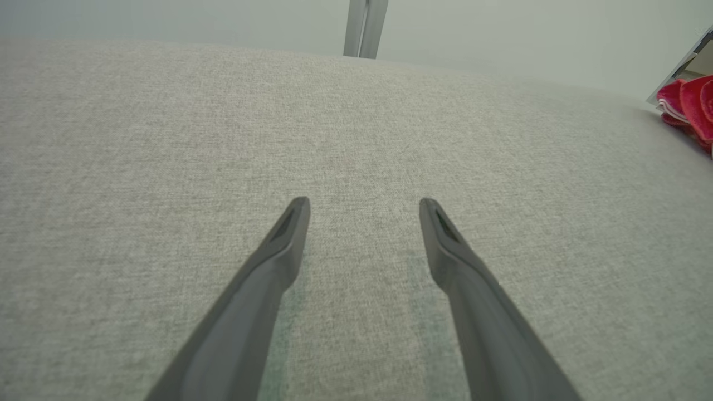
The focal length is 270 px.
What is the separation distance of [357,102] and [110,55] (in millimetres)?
205

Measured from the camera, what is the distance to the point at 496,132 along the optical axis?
0.213 metres

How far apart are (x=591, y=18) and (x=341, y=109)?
0.817m

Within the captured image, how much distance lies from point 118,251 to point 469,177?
0.576ft

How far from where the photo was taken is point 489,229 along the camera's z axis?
0.457 feet

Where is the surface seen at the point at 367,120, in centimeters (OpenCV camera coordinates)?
(0.7, -5.0, 19.2)

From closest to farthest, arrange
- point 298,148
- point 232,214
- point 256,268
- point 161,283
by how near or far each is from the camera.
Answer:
1. point 256,268
2. point 161,283
3. point 232,214
4. point 298,148

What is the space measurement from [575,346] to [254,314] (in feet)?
0.414

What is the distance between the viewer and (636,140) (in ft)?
0.890

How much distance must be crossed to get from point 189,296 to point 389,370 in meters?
0.074

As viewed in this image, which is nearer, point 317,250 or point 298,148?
point 317,250

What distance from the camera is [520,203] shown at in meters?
0.158

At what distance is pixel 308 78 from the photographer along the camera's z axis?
229 millimetres

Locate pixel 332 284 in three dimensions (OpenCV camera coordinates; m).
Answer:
(-0.010, 0.037, 0.106)

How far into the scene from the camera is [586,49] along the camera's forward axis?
69.3cm

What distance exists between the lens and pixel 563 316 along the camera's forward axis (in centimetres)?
11.4

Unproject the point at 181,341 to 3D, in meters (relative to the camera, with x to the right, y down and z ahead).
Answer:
(-0.057, 0.048, 0.084)

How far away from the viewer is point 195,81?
192 mm

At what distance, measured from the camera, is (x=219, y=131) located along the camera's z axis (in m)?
0.156

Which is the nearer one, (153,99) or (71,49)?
(153,99)

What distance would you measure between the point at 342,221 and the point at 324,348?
0.053 meters

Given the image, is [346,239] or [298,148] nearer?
[346,239]

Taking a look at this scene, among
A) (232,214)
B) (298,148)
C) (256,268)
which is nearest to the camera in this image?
(256,268)
